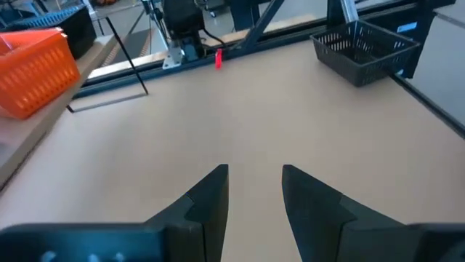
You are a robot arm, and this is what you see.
(1) In order to align with the orange basket @ (39, 72), should the arm translate left or right?
Solution: Left.
(2) How far in front of the tool tip does the orange basket @ (39, 72) sit along the tool axis, ignoring sideways offset, in inches?
Solution: ~7.5 inches.
(3) Looking through the gripper camera, what's the vertical distance between the gripper's aim line and the orange basket @ (39, 72), in inches?
Solution: 1.1 inches up.
